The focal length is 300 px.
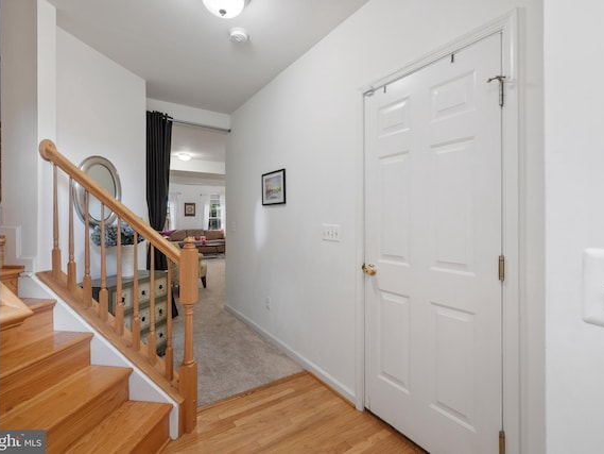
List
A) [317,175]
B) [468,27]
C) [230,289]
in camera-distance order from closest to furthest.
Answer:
[468,27]
[317,175]
[230,289]

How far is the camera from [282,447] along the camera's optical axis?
158cm

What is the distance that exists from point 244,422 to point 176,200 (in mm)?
9524

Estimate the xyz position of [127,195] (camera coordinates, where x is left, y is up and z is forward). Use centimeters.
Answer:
(167, 31, 291)

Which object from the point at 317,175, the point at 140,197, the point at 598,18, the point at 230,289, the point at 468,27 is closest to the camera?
the point at 598,18

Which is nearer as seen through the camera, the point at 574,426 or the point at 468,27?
the point at 574,426

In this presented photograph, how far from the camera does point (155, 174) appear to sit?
3398 mm

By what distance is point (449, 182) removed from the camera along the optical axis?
1.38 m

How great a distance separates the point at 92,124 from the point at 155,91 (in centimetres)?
90

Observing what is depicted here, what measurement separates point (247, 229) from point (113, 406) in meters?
2.04

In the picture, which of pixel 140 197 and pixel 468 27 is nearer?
pixel 468 27

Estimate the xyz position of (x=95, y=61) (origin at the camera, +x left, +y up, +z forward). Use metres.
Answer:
(1.74, 1.40, 2.56)

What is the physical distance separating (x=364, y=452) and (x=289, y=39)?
2722mm

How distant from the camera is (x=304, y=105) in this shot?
2.42m

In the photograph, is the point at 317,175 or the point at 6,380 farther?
the point at 317,175

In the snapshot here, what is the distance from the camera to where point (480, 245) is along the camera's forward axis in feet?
4.14

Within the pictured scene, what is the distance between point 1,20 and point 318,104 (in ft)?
7.24

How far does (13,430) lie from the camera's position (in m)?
1.22

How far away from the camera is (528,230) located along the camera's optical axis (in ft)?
3.66

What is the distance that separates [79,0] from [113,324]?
207 centimetres

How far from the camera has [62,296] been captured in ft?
6.00

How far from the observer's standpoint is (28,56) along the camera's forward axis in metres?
1.99

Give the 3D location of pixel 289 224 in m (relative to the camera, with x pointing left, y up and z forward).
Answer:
(0.11, 0.02, 2.64)
